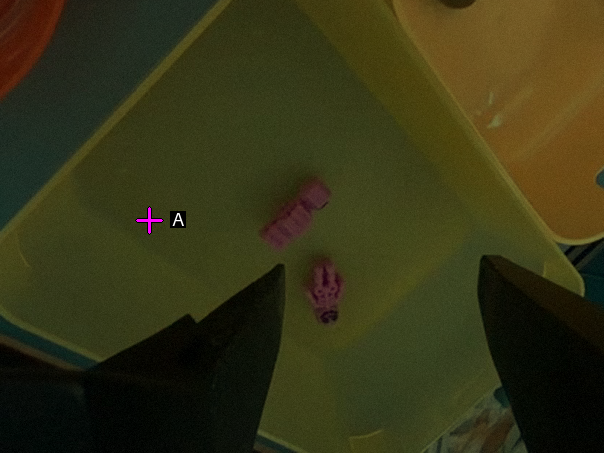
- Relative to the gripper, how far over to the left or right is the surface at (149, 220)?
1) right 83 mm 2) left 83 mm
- 2) left 83 mm
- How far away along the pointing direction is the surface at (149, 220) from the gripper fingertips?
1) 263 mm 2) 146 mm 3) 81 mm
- 3) 81 mm
